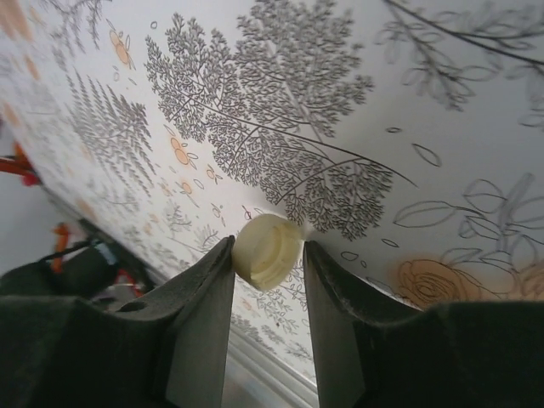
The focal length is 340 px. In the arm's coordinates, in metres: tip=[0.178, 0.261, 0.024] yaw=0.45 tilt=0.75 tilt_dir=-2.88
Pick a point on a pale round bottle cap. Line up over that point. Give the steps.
Pale round bottle cap: at (267, 246)
Going straight down, the gripper lands at: (269, 245)
Gap right in the image ≈ 0.003 m
Gap up in the image ≈ 0.006 m
Image right, in the arm's axes = (cos(yaw), sin(yaw)) = (cos(0.45), sin(0.45)) = (0.900, 0.435)
Image up, in the arm's axes = (-sin(yaw), cos(yaw)) = (-0.435, 0.900)
Move = gap right × image right + gap up × image up = 0.003 × (0.900, 0.435) + 0.006 × (-0.435, 0.900) = (0.000, 0.007) m
New position = tip + move = (0.178, 0.261) + (0.000, 0.007) = (0.178, 0.268) m
Length of the move = √(0.000² + 0.007²) = 0.007 m
Lined up to begin with (within 0.02 m)? 0.007 < 0.02, so yes
